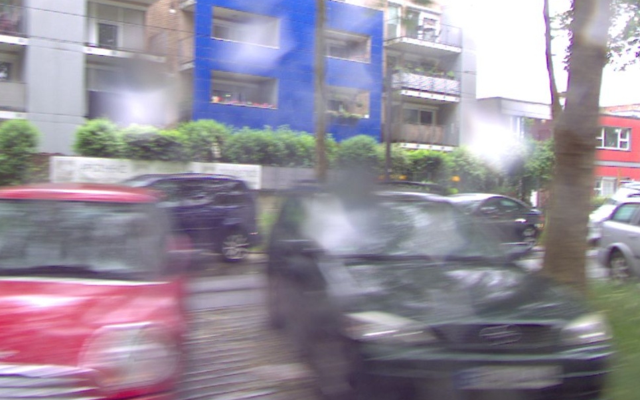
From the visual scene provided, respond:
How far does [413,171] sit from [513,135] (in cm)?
1224

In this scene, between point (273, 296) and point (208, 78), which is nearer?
point (273, 296)

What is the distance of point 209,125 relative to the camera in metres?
25.3

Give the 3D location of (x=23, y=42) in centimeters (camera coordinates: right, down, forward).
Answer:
(-1138, -586, 2369)

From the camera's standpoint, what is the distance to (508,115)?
48.5 metres

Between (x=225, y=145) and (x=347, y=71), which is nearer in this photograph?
(x=225, y=145)

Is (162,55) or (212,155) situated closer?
(212,155)

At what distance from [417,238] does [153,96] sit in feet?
74.3

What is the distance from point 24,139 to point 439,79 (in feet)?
82.2

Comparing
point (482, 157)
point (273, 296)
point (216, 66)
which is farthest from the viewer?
point (482, 157)

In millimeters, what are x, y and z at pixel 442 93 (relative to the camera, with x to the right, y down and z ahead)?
(6837, -5889, 39204)

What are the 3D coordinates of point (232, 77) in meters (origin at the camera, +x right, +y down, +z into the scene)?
(-4.29, -5.71, 31.46)

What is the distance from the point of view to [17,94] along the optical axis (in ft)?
76.6

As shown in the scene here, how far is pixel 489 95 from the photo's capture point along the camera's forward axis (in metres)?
47.5

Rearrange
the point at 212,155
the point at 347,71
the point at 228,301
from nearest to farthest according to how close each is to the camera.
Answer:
the point at 228,301 < the point at 212,155 < the point at 347,71

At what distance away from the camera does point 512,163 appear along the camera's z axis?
3846 centimetres

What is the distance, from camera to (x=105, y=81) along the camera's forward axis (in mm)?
27353

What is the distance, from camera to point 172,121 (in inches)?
1159

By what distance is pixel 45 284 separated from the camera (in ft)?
10.6

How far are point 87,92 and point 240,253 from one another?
15492mm

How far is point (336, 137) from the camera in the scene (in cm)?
3392

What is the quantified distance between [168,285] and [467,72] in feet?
126

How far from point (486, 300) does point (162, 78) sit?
86.7 ft
